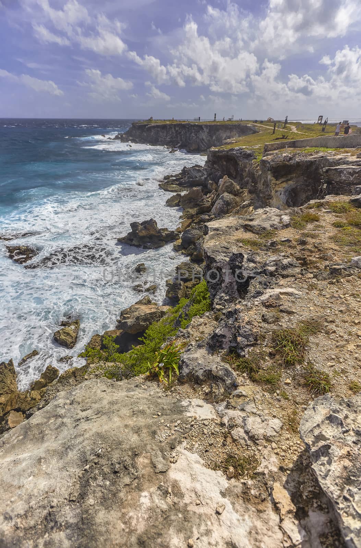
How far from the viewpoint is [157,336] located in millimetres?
10297

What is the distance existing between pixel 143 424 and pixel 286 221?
10.6 meters

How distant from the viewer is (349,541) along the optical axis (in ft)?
9.39

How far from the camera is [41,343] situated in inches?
580

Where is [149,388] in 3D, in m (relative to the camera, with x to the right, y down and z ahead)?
(-0.84, 3.16, 6.85)

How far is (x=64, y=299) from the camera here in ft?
58.6

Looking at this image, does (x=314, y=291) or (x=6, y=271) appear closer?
(x=314, y=291)

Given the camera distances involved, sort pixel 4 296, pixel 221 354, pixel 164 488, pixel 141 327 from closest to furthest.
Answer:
pixel 164 488, pixel 221 354, pixel 141 327, pixel 4 296

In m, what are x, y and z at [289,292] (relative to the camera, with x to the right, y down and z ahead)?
(3.44, 0.59, 7.82)

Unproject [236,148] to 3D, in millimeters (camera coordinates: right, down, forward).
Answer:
(7393, -16725, 33156)

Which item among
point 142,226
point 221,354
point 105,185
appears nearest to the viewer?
point 221,354

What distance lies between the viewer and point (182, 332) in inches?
350

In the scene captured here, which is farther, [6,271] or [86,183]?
[86,183]

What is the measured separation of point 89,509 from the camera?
3.77 m

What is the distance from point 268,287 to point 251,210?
45.7 ft

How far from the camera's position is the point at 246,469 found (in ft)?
13.7

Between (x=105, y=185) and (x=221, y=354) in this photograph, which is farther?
(x=105, y=185)

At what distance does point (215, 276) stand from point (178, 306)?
10.7 feet

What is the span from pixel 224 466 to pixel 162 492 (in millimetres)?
1098

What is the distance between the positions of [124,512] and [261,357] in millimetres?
4083

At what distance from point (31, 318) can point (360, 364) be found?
686 inches

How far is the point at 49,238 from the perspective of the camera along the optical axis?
26062 millimetres

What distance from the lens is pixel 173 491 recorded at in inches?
154
